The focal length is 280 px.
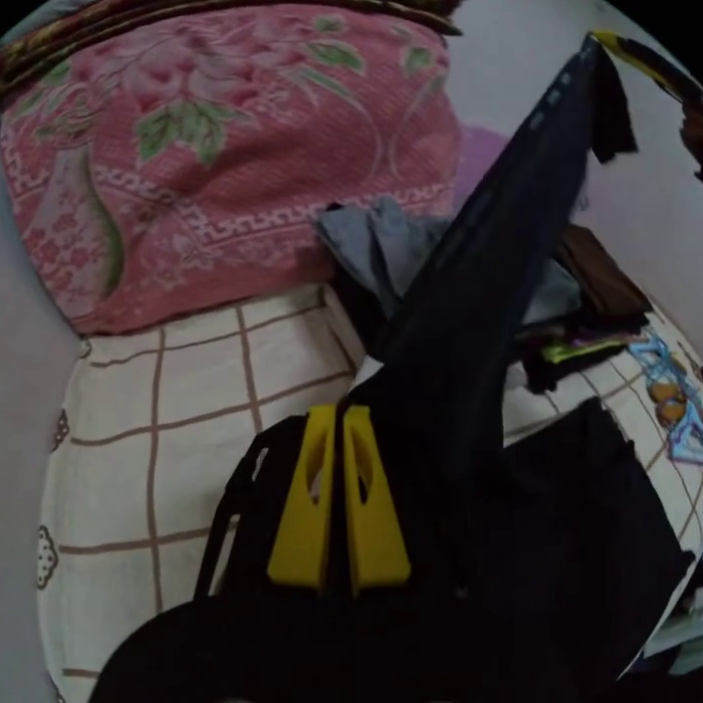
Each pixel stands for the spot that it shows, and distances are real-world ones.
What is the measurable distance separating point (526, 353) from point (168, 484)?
0.679 metres

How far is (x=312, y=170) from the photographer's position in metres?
0.485

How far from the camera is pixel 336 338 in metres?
0.610

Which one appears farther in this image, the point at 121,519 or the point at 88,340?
the point at 88,340

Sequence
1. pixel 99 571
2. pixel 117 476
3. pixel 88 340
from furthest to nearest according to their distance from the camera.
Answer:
pixel 88 340 > pixel 117 476 > pixel 99 571

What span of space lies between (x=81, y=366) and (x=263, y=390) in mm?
489

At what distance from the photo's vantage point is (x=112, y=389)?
1.559 feet

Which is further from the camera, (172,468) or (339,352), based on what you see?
(339,352)

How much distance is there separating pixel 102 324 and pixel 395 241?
65.3 cm

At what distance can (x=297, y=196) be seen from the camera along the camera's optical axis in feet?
1.680

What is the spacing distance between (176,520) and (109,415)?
11.67 inches

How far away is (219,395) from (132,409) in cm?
19.7

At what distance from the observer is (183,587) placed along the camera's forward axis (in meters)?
0.243

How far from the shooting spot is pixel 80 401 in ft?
1.422

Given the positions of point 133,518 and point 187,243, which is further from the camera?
point 187,243

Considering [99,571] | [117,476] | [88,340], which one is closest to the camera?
[99,571]

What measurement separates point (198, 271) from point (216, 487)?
1.386ft

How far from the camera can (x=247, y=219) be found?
1.651ft

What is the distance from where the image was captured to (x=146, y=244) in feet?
1.438

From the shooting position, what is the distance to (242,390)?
50.3 centimetres

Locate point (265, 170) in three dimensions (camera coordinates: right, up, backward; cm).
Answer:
(-14.8, 34.2, -45.4)

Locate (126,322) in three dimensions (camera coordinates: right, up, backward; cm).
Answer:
(-52.4, 9.8, -53.4)

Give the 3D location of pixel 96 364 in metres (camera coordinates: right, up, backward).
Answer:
(-0.616, 0.003, -0.504)
